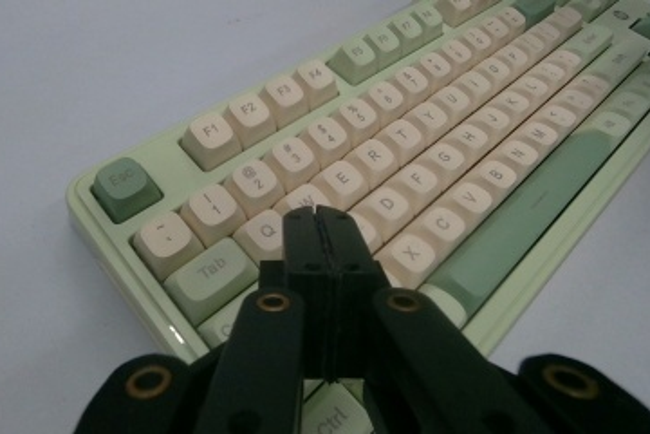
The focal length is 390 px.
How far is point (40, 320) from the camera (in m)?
0.14
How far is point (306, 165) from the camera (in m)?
0.15
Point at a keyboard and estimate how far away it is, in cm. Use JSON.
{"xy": [459, 127], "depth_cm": 17.3}
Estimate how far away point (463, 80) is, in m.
0.19
